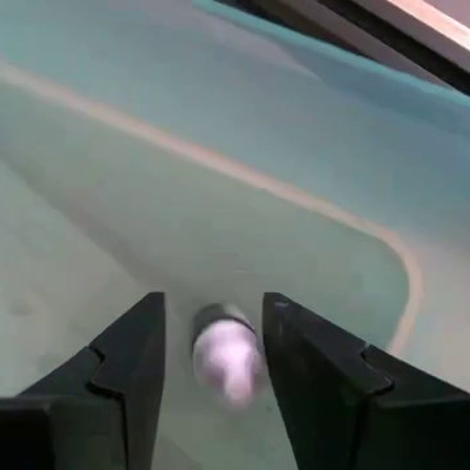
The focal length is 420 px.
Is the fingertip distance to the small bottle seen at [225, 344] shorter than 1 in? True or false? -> true
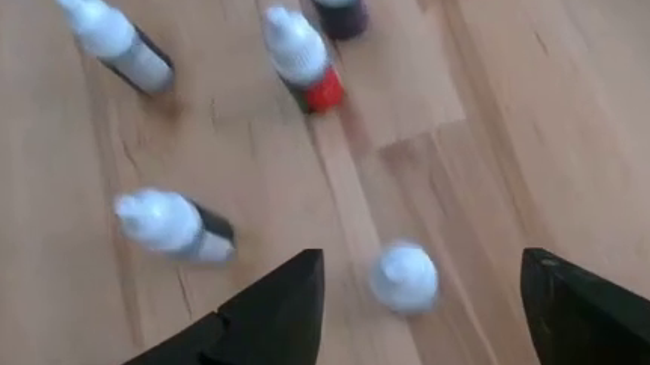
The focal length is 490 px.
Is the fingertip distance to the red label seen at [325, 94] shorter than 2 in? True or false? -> false
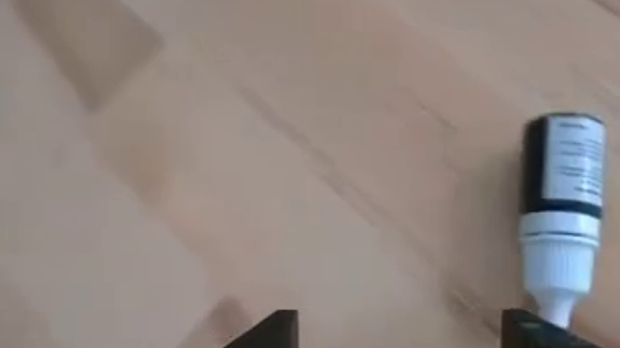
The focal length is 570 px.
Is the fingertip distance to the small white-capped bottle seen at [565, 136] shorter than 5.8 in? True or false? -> true
